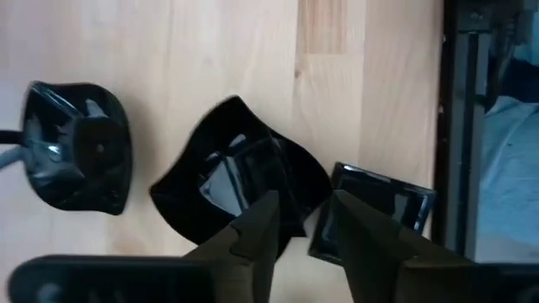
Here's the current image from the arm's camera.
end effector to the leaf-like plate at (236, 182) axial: 63 millimeters.
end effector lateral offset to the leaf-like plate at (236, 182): Left by 33 millimeters.
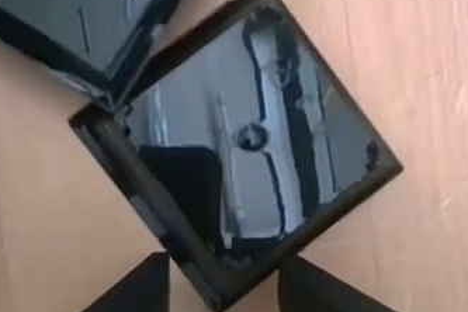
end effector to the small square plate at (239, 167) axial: 18 millimeters.
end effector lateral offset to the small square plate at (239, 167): Right by 5 millimeters.
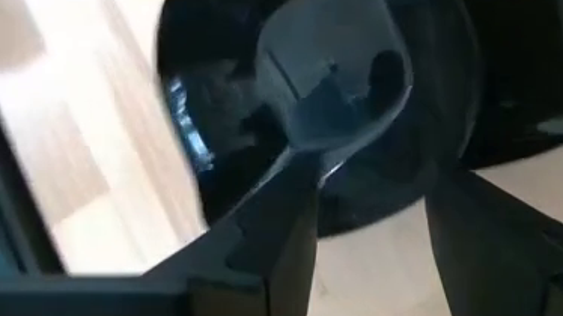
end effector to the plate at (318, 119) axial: 14 millimeters.
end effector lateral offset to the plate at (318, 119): Left by 13 millimeters.
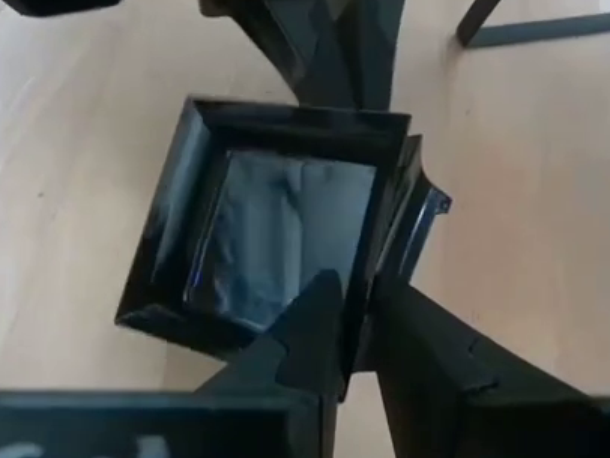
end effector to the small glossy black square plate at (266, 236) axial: 13 millimeters.
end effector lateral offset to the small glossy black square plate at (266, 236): Left by 20 millimeters.
